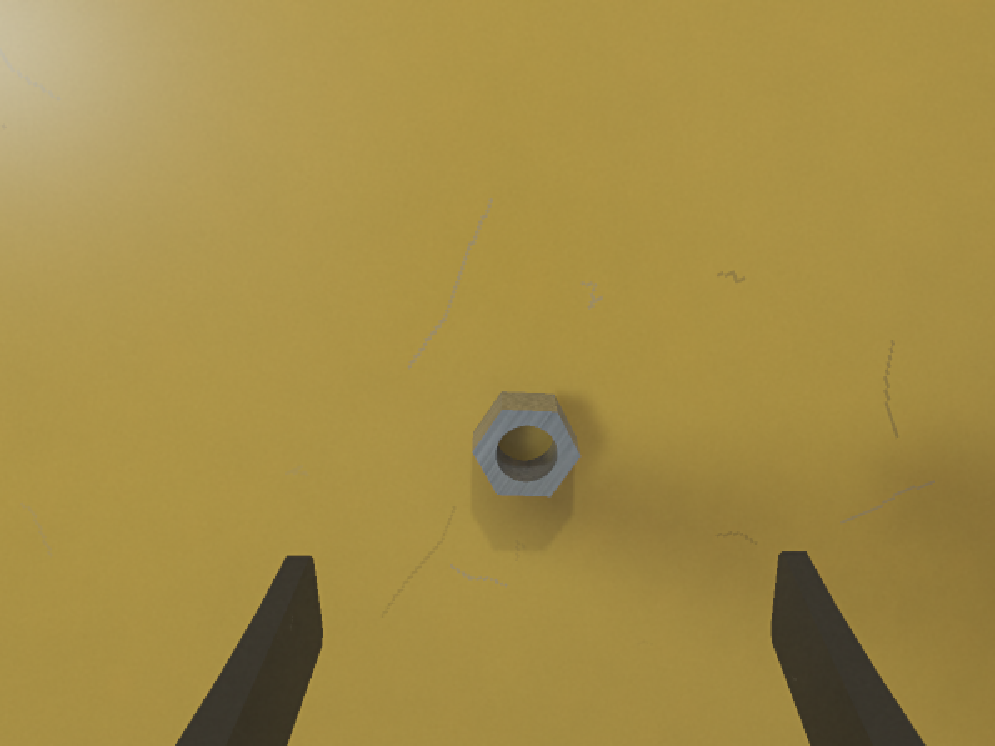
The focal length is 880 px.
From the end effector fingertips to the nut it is 0.05 meters.
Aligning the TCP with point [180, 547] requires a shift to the left.
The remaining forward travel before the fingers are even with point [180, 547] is 0.05 meters.
